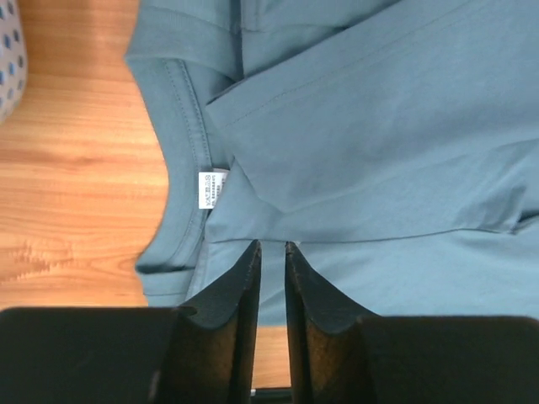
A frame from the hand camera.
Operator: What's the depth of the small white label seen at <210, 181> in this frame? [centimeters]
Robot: The depth of the small white label seen at <210, 181> is 21.0 cm.
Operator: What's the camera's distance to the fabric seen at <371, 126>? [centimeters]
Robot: The fabric seen at <371, 126> is at a depth of 20.6 cm.
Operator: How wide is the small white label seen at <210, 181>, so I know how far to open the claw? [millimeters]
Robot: The breadth of the small white label seen at <210, 181> is about 14 mm.
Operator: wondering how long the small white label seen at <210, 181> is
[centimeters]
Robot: The true length of the small white label seen at <210, 181>, not its pixel size, is 2.4 cm.
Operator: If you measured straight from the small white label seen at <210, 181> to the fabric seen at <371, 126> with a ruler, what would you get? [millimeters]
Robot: The Euclidean distance from the small white label seen at <210, 181> to the fabric seen at <371, 126> measures 107 mm.
